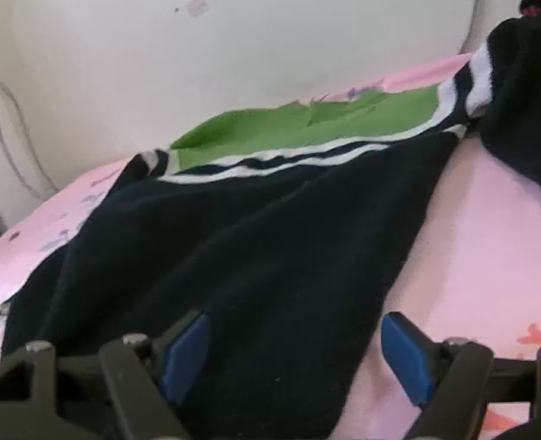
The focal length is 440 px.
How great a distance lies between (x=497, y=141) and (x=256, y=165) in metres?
0.228

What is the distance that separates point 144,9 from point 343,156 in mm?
483

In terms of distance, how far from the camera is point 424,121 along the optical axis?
0.358m

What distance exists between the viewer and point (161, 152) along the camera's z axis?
0.565 m

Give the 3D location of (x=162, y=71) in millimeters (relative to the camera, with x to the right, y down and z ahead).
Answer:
(-181, -245, 692)

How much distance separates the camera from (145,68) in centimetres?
70.1

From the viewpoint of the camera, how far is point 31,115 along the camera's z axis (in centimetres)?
85.2

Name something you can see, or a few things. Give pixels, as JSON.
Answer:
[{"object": "sweater", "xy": [262, 246]}]

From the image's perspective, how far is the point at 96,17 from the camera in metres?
0.680

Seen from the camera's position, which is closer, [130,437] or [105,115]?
[130,437]

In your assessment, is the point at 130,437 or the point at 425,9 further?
the point at 425,9

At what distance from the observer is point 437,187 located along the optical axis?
26.9 cm

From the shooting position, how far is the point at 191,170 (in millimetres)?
479

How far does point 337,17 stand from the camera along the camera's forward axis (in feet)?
1.804

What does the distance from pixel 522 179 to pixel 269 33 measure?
0.460 m

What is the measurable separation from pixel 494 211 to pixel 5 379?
0.784 ft

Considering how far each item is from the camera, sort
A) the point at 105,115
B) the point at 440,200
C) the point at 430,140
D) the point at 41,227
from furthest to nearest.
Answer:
the point at 105,115, the point at 41,227, the point at 430,140, the point at 440,200

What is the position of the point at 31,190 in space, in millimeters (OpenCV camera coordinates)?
(-545, -66, 902)
